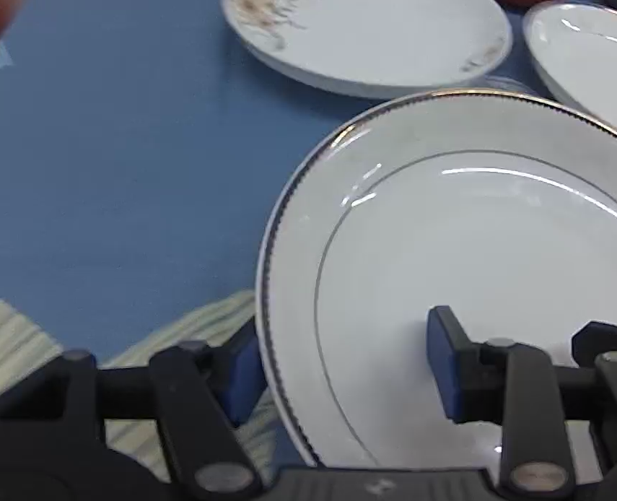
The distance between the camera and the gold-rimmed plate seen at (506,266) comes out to 17.5 centimetres.
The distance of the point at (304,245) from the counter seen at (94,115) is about 17.7 centimetres.
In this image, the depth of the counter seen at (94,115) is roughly 26.8 centimetres.
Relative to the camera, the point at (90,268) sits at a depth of 21.3 centimetres.
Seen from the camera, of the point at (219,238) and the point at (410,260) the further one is the point at (219,238).
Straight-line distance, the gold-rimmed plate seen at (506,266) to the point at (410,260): 3.6 centimetres.
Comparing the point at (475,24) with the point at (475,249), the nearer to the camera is the point at (475,249).
